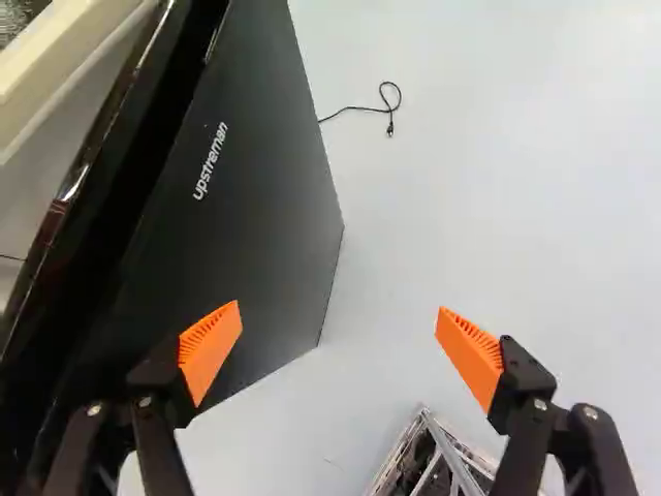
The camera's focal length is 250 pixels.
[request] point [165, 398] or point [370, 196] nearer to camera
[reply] point [165, 398]
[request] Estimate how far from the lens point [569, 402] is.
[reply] about 76.6cm
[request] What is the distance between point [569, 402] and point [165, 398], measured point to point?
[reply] about 111.3cm
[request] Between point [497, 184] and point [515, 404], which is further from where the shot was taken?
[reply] point [497, 184]
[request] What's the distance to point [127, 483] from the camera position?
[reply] about 78.2cm
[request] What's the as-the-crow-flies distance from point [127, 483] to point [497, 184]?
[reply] about 169.4cm
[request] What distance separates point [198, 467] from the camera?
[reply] about 81.0cm
